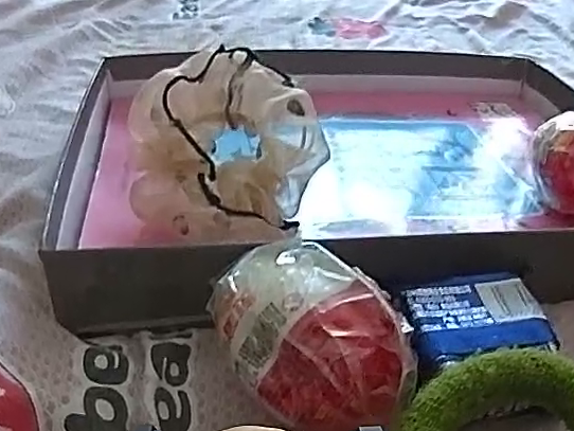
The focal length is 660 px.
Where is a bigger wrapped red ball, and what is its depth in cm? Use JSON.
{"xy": [315, 347], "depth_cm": 18.1}
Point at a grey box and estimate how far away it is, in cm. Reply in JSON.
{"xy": [131, 290], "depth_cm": 23.5}
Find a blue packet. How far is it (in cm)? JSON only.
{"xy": [472, 316], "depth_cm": 22.1}
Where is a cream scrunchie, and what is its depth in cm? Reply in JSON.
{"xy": [226, 153], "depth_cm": 27.7}
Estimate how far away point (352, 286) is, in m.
0.190
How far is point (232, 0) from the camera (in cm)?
58.5
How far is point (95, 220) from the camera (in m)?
0.294
